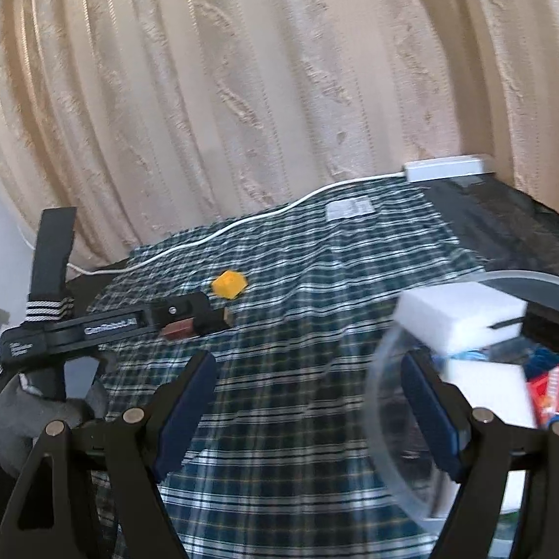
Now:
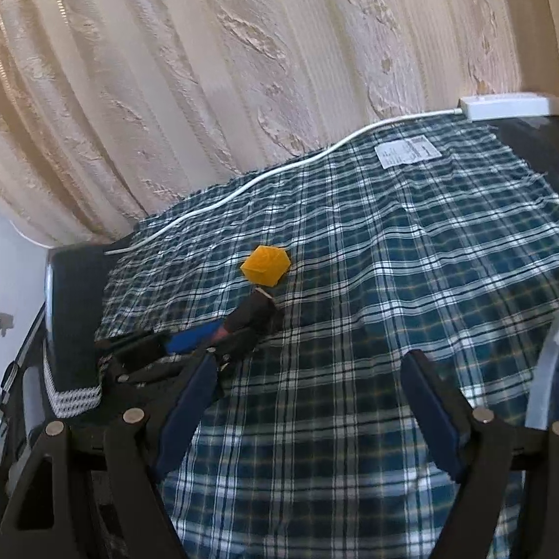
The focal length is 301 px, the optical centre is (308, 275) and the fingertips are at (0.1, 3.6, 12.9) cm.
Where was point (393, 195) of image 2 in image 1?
[327, 241]
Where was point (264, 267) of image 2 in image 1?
[228, 285]
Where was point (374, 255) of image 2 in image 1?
[302, 279]
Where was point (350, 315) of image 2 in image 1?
[279, 316]
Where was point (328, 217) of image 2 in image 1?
[278, 255]
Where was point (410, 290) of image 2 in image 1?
[322, 301]
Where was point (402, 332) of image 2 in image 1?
[308, 326]
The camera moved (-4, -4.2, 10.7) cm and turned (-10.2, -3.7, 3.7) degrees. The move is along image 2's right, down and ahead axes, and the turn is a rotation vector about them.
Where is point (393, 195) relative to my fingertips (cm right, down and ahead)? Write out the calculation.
In image 1: (327, 241)
Lens distortion: too large to triangulate
Depth by eye ~ 29.3 cm
Right of the camera ~ 8.7 cm
Down from the camera ~ -8.2 cm
From the fingertips = (right, down, depth) - fingertips = (8.7, -8.2, 29.3) - (0.1, 3.6, 12.9) = (8.6, -11.8, 16.4) cm
Between the fingers? no
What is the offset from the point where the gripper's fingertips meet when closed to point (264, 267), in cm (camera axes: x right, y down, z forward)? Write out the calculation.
In image 1: (228, 285)
Lens distortion: small
With the camera's turn undone = (228, 285) rotated by (10.2, 3.7, -3.7) degrees = (247, 236)
Parallax in y = 236 - 267 = -31 px
Pixels from centre = 236 - 275 = -39 px
Depth = (focal length * move down - pixels from centre * move ahead) / parallax = (301 * (-4.2) - (-39) * 10.7) / (-31) = (-1264.2 - (-417.3)) / (-31) = -846.9 / (-31) = 27.3 cm
Right of the camera = (x - centre x) * depth / focal length = (264 - 308) * 27.3 / 301 = -4.0 cm
Down from the camera = (y - centre y) * depth / focal length = (267 - 275) * 27.3 / 301 = -0.7 cm
From the fingertips = (right, down, depth) - fingertips = (-4.0, -0.7, 27.3) - (0.1, 3.6, 12.9) = (-4.1, -4.3, 14.4) cm
Between the fingers? no
